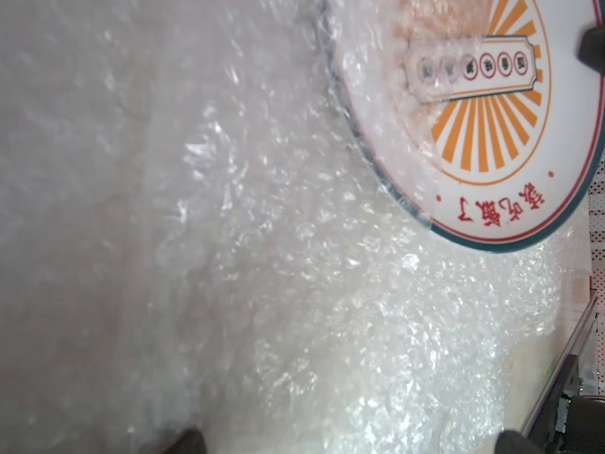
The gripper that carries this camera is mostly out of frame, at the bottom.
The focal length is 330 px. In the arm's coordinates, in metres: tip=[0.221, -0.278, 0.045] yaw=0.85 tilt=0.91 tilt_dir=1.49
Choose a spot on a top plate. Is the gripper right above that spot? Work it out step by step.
Top plate: pixel (475, 101)
Spot straight below the gripper: (290, 420)
Error right in the image: about 0.101 m
Error up in the image: about 0.132 m
Image right, in the arm's axes = (cos(yaw), sin(yaw)) = (cos(0.85), sin(0.85)) = (0.660, 0.751)
Image up, in the arm's axes = (-sin(yaw), cos(yaw)) = (-0.751, 0.660)
Move = error right * image right + error up * image up = 0.101 * (0.660, 0.751) + 0.132 * (-0.751, 0.660) = (-0.032, 0.163) m
Goal = tip + move = (0.221, -0.278) + (-0.032, 0.163) = (0.189, -0.115) m
Distance to move = sqrt((-0.032)^2 + 0.163^2) = 0.166 m
Lined up (within 0.02 m)? 0.166 >= 0.02, so no
